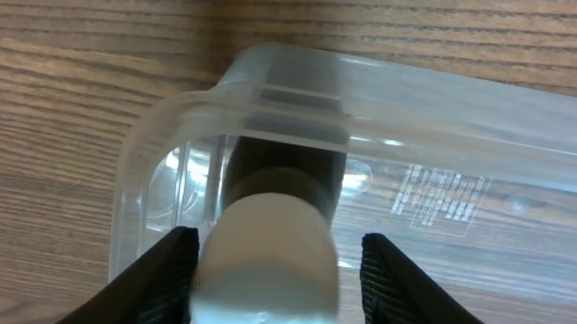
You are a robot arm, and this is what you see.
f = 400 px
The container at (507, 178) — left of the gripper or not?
No
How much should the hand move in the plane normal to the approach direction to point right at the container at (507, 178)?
4.4 in to the right; 1.7 in down
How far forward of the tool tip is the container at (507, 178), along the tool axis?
3.4 in
